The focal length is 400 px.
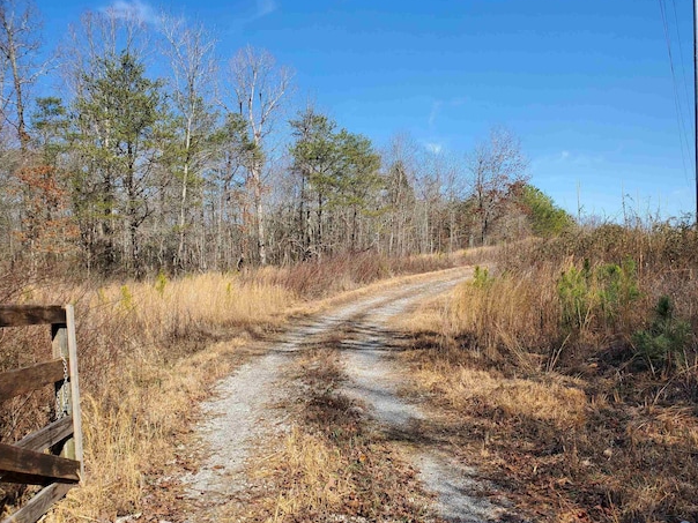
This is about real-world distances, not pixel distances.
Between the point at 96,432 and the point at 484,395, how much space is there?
4.25 metres

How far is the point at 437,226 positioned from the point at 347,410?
4217cm

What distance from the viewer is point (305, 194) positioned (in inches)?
1077

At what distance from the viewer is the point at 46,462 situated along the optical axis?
2.83 meters

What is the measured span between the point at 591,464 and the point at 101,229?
23163 mm

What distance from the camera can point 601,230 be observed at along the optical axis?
8.27 m

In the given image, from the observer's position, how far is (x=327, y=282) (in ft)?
54.1

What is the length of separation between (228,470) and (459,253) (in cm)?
2676

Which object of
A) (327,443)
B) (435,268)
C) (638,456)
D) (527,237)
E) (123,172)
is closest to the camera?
(638,456)

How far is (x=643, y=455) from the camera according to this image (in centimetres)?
321

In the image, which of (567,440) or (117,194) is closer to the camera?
(567,440)

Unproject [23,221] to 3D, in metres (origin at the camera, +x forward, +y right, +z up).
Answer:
(15.92, -12.63, 1.57)

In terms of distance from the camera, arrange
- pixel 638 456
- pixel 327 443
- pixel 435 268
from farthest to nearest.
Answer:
1. pixel 435 268
2. pixel 327 443
3. pixel 638 456

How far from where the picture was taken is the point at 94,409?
4201mm

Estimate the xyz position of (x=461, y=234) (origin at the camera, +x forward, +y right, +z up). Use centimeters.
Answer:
(4500, 1262, 297)

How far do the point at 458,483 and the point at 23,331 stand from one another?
3.98 metres

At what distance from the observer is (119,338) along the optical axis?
5892 mm

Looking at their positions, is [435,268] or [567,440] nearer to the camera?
[567,440]

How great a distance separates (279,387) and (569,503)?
13.2 feet

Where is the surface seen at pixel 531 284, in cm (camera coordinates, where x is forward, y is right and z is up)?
(756, 343, -44)

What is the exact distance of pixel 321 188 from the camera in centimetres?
2514

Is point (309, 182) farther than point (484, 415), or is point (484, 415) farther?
point (309, 182)

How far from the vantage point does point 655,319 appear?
16.1ft
